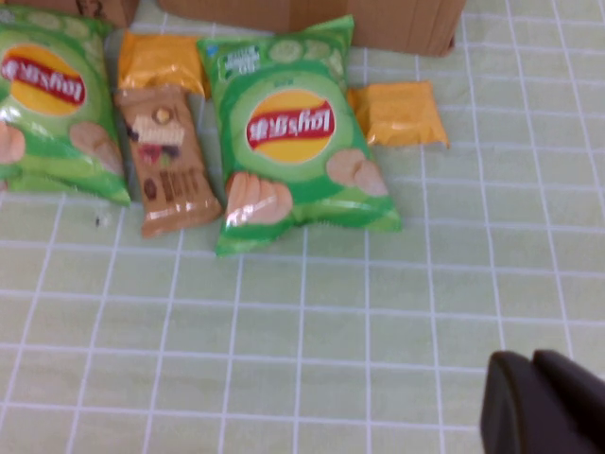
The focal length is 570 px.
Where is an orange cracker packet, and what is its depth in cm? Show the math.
Position in the image: (398, 113)
Edges: (397, 82), (399, 145)
Size in the image = √((399 - 397)² + (145 - 82)²) = 63 px
True size ≈ 5.4 cm
Distance from the camera = focal length · true size / size in the image = 570 · 5.4 / 63 = 48.9 cm
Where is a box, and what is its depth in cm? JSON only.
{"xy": [404, 26], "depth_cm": 50.5}
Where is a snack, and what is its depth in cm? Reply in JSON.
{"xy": [299, 165], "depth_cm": 41.5}
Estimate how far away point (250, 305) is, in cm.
41.6
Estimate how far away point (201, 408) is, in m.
0.382
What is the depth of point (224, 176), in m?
0.434
